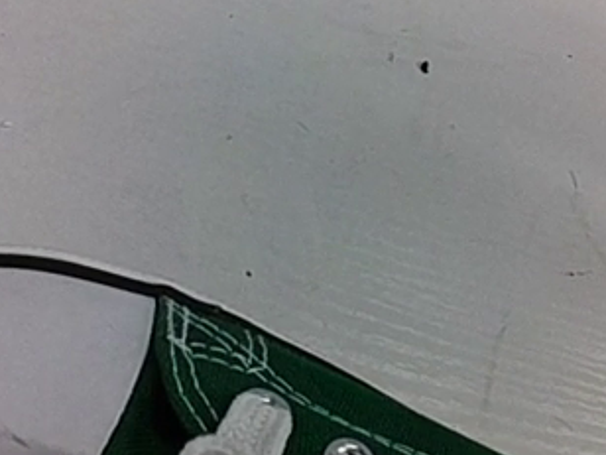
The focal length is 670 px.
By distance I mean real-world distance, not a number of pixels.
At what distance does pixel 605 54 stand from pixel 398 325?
158mm

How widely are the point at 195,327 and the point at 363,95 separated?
11.4 cm

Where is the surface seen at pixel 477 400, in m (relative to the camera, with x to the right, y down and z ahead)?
(0.045, 0.046, 0.168)

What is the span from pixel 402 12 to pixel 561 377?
134mm

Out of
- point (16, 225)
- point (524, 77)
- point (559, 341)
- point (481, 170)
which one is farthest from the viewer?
point (524, 77)

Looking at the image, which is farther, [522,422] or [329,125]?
[329,125]

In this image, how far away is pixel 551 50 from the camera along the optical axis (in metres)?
0.24

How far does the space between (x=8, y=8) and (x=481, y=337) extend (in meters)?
0.17

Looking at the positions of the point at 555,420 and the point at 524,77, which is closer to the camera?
the point at 555,420

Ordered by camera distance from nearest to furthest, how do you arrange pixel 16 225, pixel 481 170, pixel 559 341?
pixel 16 225 < pixel 559 341 < pixel 481 170

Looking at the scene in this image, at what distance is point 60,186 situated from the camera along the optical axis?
167 millimetres

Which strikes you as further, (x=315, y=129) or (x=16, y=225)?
(x=315, y=129)

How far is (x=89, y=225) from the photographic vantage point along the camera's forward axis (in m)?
0.16

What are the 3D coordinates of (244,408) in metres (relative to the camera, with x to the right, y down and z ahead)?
(-0.009, 0.029, 0.104)

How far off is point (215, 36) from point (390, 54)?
0.192 ft

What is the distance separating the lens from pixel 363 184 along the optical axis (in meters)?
0.19

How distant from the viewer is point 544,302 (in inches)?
7.38

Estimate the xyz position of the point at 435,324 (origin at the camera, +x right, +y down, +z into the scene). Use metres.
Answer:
(0.035, 0.026, 0.176)

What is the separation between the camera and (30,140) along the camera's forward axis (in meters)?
0.17

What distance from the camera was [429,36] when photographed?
22.5cm

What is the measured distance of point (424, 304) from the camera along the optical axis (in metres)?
0.18

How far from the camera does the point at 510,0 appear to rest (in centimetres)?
24.7

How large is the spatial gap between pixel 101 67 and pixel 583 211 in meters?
0.16
